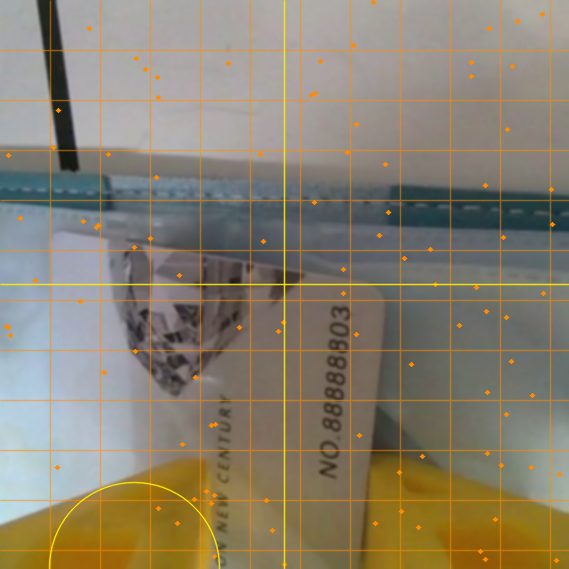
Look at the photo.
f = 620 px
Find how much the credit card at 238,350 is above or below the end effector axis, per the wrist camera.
A correction of 2.2 cm up.
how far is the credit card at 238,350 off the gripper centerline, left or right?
I'd say 0.6 cm left.
